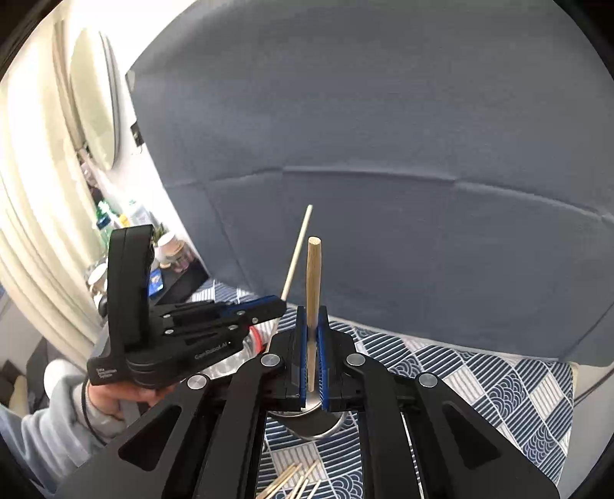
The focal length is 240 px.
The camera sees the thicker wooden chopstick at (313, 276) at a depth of 10 centimetres.
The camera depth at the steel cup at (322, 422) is 25 centimetres.
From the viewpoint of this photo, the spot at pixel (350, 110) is 21 centimetres away.
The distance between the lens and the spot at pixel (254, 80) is 22 centimetres.
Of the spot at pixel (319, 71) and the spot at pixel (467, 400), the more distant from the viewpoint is the spot at pixel (467, 400).
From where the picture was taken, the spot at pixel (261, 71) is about 21 centimetres away.
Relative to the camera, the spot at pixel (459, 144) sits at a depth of 17 centimetres.
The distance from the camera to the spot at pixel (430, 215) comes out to 24 centimetres.
